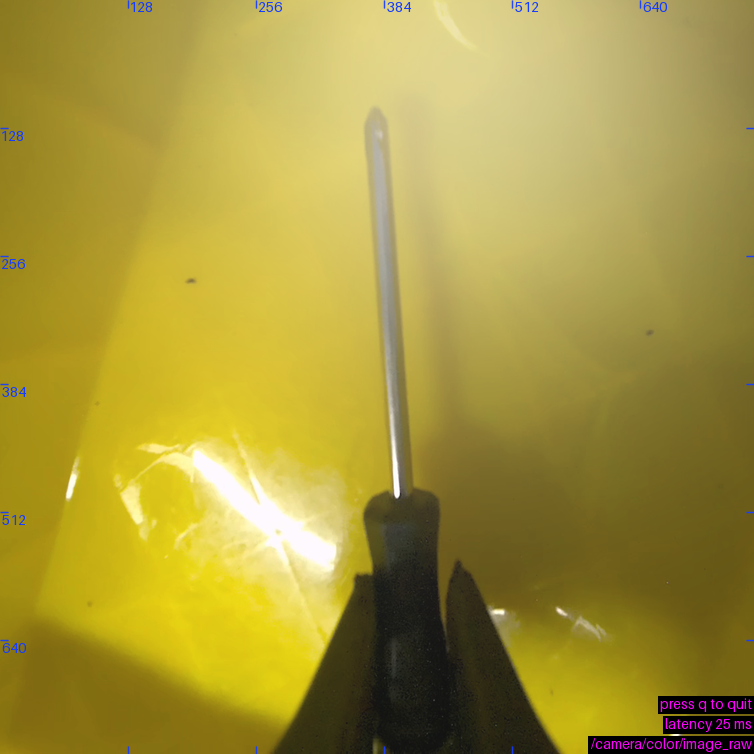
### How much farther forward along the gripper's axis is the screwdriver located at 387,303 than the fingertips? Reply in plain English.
Looking down the gripper's axis, the fingertips are behind the screwdriver located at 387,303 by 2.5 cm.

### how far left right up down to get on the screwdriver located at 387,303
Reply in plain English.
Getting the TCP in line with the screwdriver located at 387,303 takes 0.6 cm to the left and 5.3 cm up.

